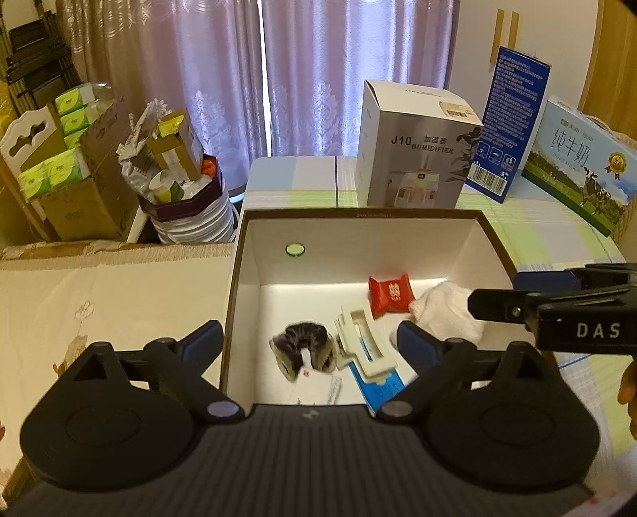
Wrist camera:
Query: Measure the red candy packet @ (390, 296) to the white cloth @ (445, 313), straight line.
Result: Approximately 7.1 cm
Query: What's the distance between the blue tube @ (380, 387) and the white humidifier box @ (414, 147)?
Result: Approximately 26.3 cm
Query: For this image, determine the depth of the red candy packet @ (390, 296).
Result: Approximately 31.1 cm
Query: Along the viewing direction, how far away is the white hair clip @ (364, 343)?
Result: Approximately 27.0 cm
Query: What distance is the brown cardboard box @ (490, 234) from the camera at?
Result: Approximately 25.9 cm
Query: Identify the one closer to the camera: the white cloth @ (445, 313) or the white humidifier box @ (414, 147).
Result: The white cloth
